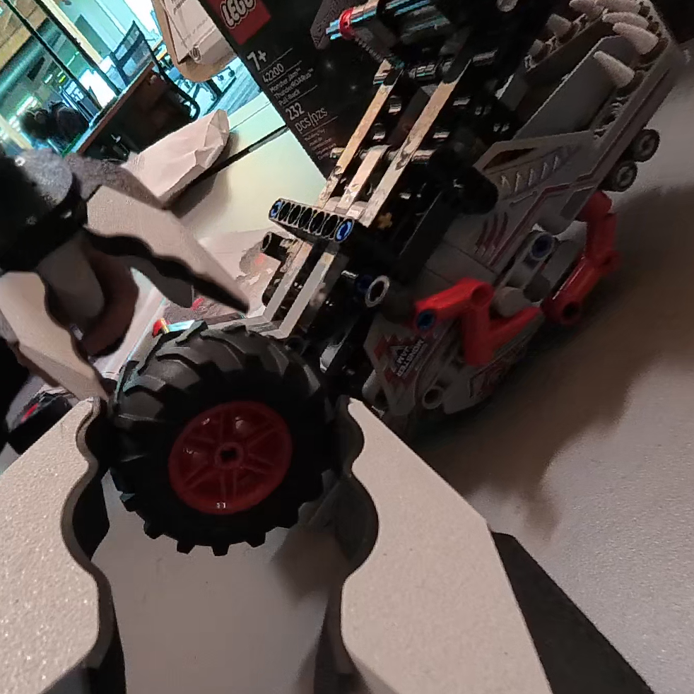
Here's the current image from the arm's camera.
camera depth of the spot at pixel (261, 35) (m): 0.340
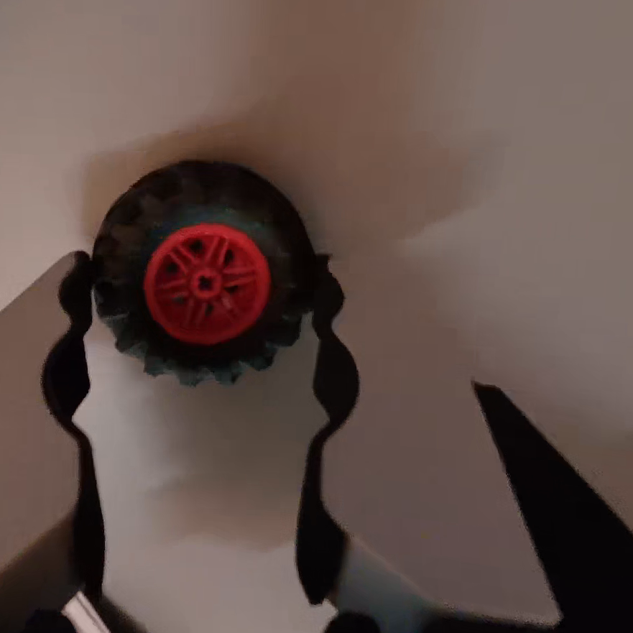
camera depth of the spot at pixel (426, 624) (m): 0.066
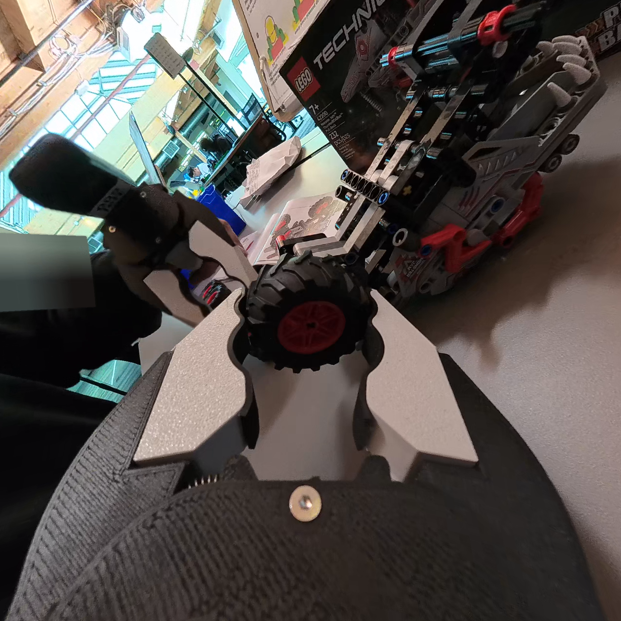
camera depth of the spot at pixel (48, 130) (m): 4.355
